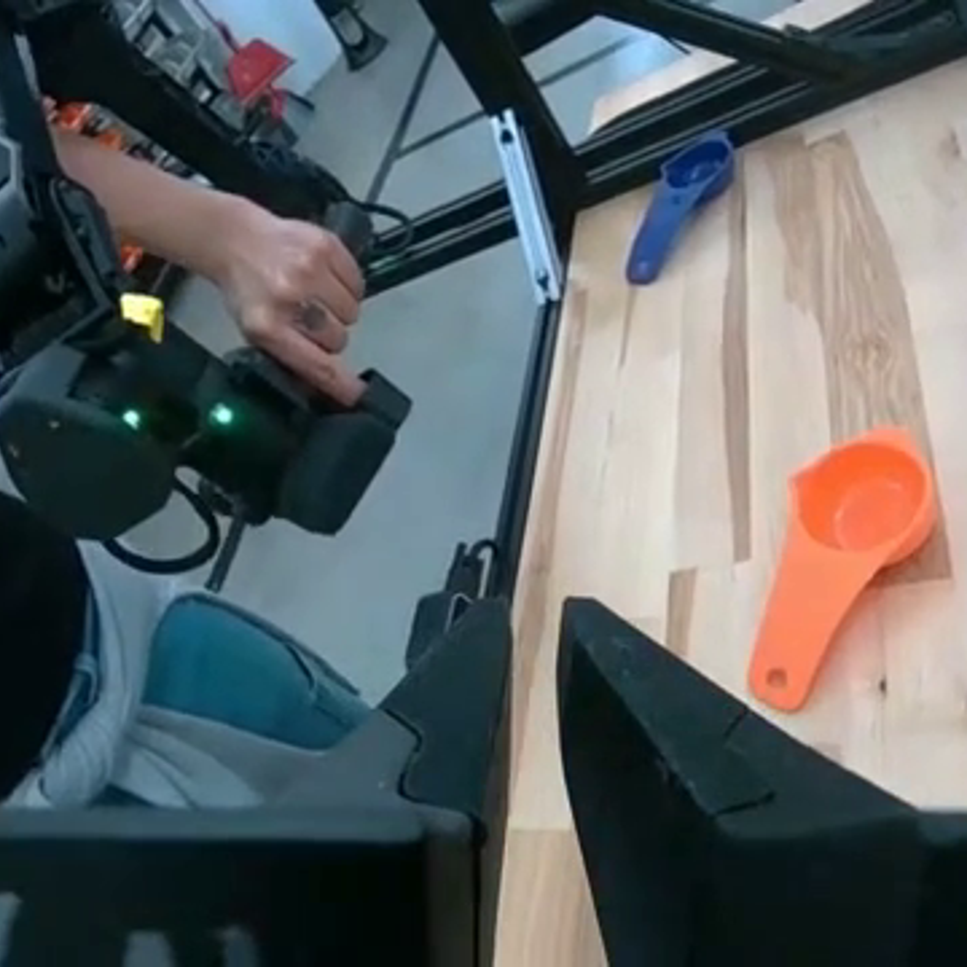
TCP advance needed to reach the handle at pixel 823,578 (centimetres):
25.9
left or right from the fingertips to the handle at pixel 823,578:
right
